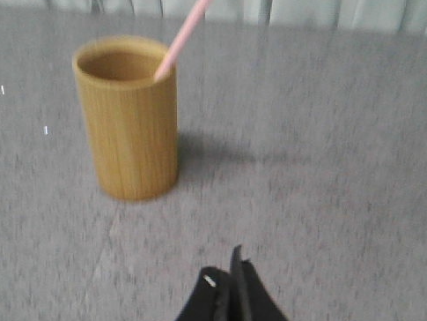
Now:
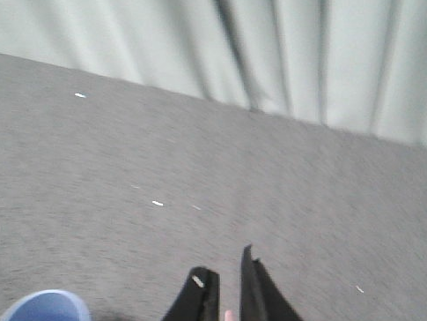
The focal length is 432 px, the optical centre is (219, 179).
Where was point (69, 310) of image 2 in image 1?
out of view
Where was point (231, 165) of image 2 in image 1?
[84, 45]
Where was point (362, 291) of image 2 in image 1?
[212, 102]
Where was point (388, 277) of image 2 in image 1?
[231, 92]
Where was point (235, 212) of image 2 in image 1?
hidden
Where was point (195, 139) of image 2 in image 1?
[44, 32]
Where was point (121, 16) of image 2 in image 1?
out of view
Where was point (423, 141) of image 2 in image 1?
[243, 18]
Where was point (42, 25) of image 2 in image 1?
out of view
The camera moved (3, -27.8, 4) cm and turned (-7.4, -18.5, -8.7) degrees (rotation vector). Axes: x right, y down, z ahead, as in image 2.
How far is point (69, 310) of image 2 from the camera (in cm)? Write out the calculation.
Same point in image 1: out of view, so can't triangulate
Depth ≈ 40.0 cm
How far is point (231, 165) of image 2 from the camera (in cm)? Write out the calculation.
Same point in image 1: (84, 45)
Lens distortion: small
Corrected for the turn = (84, 45) rotated by (7.4, 18.5, 8.7) degrees = (250, -21)
Parallax in y = -21 − 165 = -186 px
Pixels from centre = -21 − 179 = -200 px
Depth = (focal length × move down − pixels from centre × move ahead) ÷ parallax = (432 × (-27.8) − (-200) × 4) ÷ (-186) = (-12009.6 − (-800)) ÷ (-186) = -11209.6 ÷ (-186) = 60.3 cm
